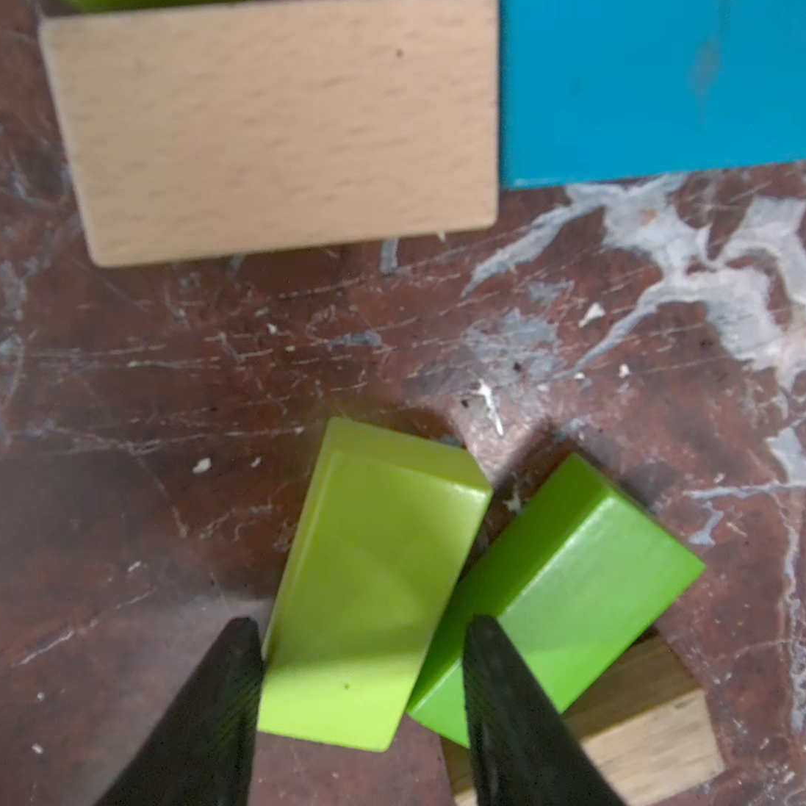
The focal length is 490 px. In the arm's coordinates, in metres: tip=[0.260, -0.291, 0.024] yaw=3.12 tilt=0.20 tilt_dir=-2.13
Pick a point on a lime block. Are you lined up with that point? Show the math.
Lime block: pixel (371, 580)
Where the gripper would land: (363, 642)
Gap right in the image ~ 0.002 m
Gap up in the image ~ 0.014 m
Image right, in the arm's axes = (cos(yaw), sin(yaw)) = (cos(3.12), sin(3.12)) = (-1.000, 0.022)
Image up, in the arm's axes = (-sin(yaw), cos(yaw)) = (-0.022, -1.000)
Move = gap right * image right + gap up * image up = 0.002 * (-1.000, 0.022) + 0.014 * (-0.022, -1.000) = (-0.002, -0.014) m
Goal = tip + move = (0.260, -0.291) + (-0.002, -0.014) = (0.258, -0.305) m
Length of the move = sqrt((-0.002)**2 + (-0.014)**2) = 0.014 m
Lined up (within 0.02 m)? 0.014 < 0.02, so yes
